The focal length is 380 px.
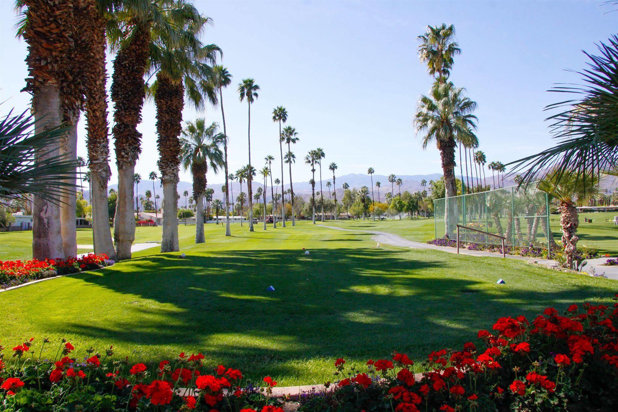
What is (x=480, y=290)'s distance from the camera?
807cm

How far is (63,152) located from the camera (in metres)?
11.5

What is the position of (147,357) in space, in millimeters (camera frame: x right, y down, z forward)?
(-1931, 1804, 4539)

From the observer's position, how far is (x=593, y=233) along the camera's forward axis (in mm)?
29734

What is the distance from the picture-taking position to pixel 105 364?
12.8 ft

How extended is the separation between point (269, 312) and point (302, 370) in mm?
2649

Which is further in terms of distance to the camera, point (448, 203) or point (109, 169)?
point (448, 203)

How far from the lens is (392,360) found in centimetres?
435

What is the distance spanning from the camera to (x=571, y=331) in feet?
12.0

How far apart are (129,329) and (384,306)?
427 centimetres

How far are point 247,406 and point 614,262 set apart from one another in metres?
13.7

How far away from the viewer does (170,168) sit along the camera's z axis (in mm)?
18203

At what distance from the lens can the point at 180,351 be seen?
15.6 feet

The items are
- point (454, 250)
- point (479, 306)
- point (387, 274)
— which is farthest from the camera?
point (454, 250)

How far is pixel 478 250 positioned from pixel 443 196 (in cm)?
4995

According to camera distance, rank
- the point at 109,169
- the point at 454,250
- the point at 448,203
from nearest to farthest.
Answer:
the point at 109,169, the point at 454,250, the point at 448,203

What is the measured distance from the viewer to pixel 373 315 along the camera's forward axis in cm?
645

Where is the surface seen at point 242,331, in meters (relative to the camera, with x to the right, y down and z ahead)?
(-0.99, 1.87, 5.65)

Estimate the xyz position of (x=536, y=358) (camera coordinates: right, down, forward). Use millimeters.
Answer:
(2109, 1416, 3527)

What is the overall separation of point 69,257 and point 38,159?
974cm

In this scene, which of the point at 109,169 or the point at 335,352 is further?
the point at 109,169

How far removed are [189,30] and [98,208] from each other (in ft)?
29.5
